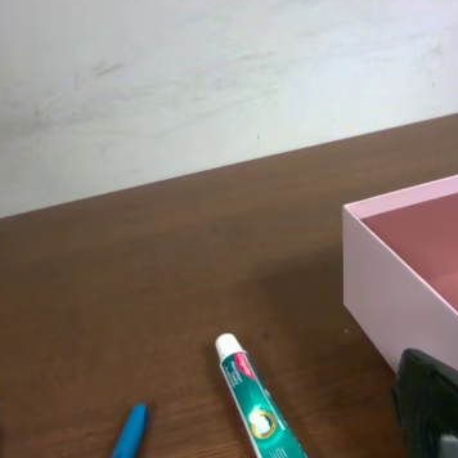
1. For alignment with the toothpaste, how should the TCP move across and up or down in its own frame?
The move is 41mm to the right and 135mm down.
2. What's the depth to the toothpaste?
Approximately 243mm.
